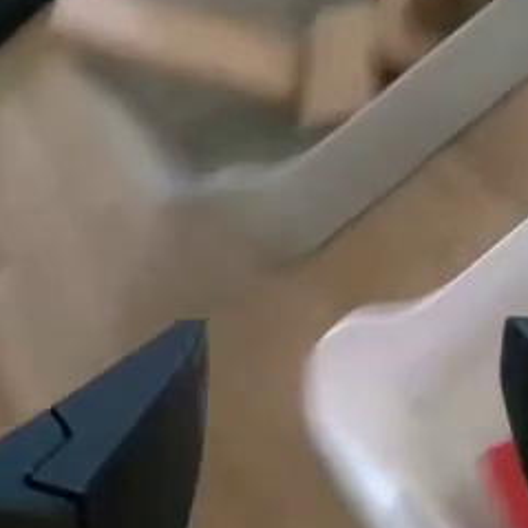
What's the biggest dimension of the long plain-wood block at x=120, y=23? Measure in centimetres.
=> About 11.1 cm.
